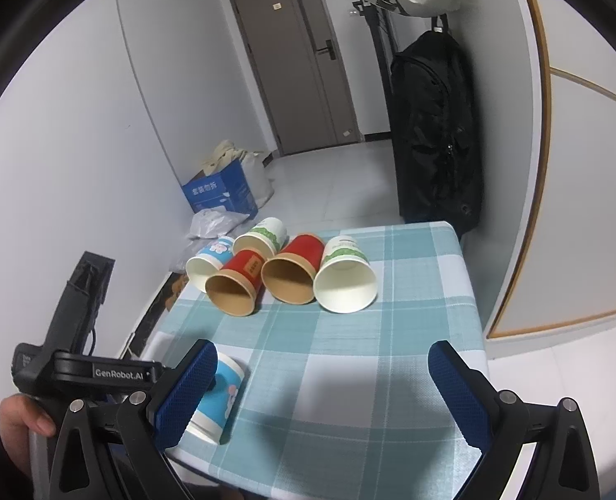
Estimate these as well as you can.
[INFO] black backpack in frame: yes
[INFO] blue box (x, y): column 220, row 190
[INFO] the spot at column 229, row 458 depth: 171 millimetres
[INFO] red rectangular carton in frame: no
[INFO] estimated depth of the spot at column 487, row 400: 55 millimetres
